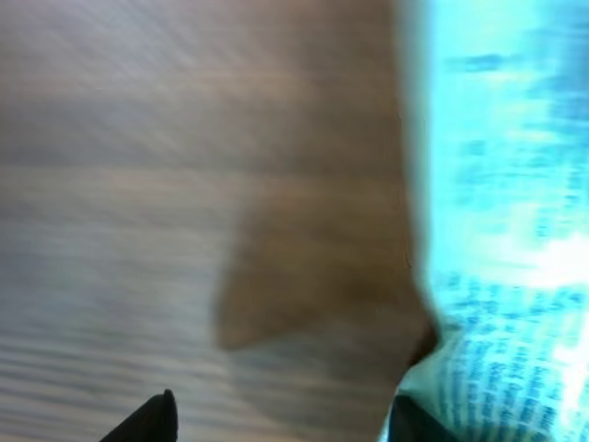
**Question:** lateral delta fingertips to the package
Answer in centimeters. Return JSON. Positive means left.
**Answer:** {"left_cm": -4}

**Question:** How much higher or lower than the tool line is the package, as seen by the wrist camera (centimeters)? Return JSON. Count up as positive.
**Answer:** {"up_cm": 6}

